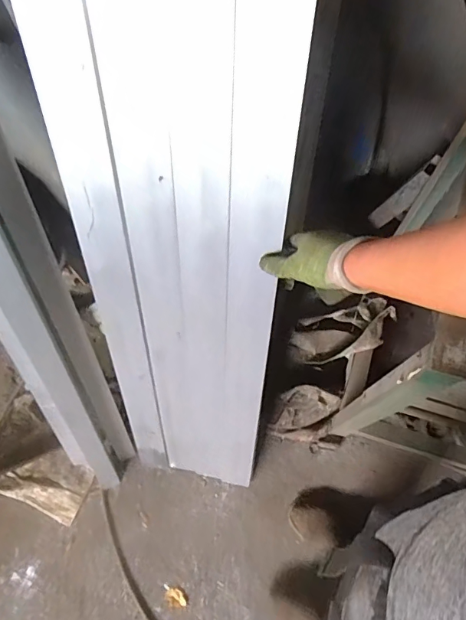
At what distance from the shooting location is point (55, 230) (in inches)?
44.82

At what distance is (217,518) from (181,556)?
13.2 centimetres

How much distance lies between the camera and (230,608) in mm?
1145

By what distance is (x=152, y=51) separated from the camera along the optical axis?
20.68 inches

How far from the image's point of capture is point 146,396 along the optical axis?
103.6 centimetres

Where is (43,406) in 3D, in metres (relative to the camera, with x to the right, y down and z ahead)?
(-0.424, 0.216, 1.006)

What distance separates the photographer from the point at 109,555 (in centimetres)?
119.6

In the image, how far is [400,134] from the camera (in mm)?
1389

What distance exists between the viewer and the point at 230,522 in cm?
122.6

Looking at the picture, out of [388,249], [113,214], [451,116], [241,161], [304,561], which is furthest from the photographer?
[451,116]

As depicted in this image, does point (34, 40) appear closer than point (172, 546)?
Yes

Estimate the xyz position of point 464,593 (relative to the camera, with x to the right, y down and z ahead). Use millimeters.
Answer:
(145, 179, 286)

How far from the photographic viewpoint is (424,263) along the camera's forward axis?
46.2 centimetres

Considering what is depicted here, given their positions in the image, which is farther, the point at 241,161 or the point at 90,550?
the point at 90,550

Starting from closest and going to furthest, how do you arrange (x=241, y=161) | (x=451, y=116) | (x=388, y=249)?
(x=388, y=249), (x=241, y=161), (x=451, y=116)

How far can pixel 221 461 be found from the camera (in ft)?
3.847

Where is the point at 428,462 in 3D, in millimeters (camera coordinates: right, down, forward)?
(537, 422, 1259)

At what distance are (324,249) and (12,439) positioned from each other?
1108mm

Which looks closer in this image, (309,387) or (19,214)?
(19,214)

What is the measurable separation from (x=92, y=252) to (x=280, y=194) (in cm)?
32.5

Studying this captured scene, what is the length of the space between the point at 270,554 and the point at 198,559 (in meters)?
0.189

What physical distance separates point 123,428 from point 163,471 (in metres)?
0.191

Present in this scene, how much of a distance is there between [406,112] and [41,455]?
1.425m
